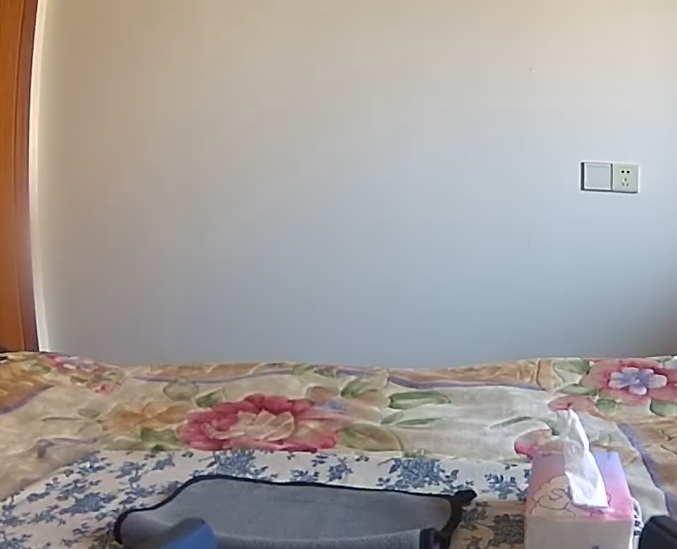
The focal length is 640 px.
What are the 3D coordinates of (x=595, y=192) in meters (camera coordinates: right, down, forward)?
(0.720, -0.251, 1.725)

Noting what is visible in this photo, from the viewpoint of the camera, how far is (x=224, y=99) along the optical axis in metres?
1.945

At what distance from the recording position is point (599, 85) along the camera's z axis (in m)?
1.693

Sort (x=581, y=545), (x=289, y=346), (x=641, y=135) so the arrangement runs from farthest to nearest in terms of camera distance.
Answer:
1. (x=289, y=346)
2. (x=641, y=135)
3. (x=581, y=545)

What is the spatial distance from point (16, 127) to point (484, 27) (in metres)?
1.555

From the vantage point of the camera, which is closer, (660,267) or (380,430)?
(380,430)

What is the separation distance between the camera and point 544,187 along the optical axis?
1.757 m

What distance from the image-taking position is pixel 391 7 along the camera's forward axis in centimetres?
180.6

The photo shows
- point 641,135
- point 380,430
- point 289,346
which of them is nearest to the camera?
point 380,430

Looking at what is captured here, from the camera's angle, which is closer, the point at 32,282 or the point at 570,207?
the point at 570,207

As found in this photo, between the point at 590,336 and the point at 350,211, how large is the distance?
0.795m

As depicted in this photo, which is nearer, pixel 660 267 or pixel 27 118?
pixel 660 267

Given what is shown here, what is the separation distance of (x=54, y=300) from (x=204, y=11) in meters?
1.105

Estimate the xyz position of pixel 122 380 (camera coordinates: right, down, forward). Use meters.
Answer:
(-0.413, 0.188, 1.160)

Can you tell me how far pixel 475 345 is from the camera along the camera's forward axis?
6.045 feet

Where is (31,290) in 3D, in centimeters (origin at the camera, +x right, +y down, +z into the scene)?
(-109.1, 2.0, 209.8)

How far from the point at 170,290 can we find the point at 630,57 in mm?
1585

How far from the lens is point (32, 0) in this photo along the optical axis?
1.982m

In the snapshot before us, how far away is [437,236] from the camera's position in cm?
184.1

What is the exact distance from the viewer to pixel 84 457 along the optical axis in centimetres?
76.9

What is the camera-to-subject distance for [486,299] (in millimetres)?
1825

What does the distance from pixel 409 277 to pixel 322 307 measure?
27.9 cm

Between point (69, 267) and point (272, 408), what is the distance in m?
1.423
